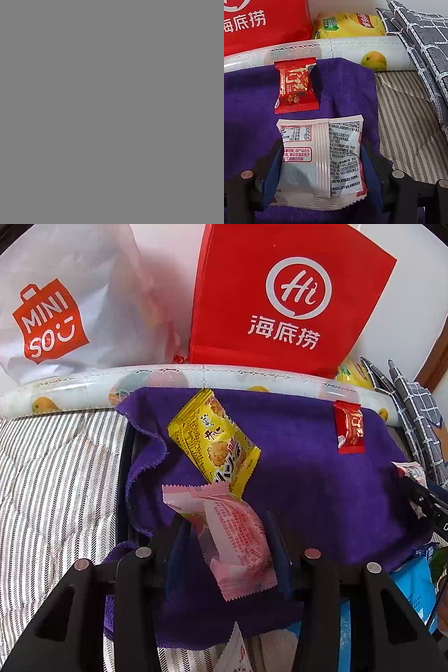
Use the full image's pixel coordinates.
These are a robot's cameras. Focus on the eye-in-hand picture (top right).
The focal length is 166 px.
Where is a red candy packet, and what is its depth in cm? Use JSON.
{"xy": [295, 86], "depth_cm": 19.8}
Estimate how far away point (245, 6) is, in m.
0.21
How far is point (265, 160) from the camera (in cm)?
8.4
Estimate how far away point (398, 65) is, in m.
0.23
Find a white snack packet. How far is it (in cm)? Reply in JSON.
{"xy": [321, 155], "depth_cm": 9.9}
